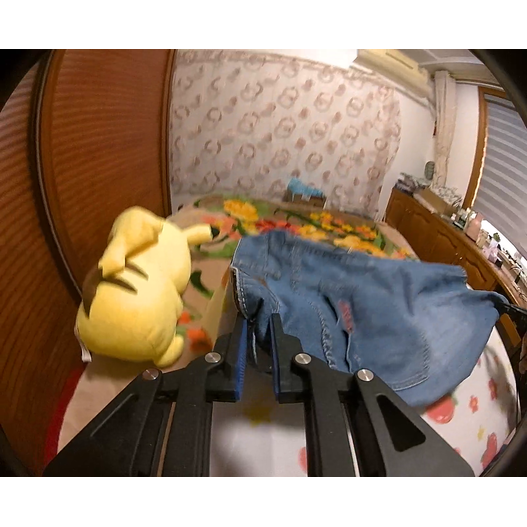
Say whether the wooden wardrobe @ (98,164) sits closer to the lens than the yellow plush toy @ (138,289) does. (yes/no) no
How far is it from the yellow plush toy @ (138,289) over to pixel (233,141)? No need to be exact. 169 cm
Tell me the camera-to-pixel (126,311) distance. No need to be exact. 28 cm
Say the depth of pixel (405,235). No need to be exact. 161 cm
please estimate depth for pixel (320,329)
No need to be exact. 18 cm
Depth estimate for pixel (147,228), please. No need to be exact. 38 cm
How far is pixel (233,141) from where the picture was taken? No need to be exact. 154 cm
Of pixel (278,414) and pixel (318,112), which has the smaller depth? pixel (278,414)
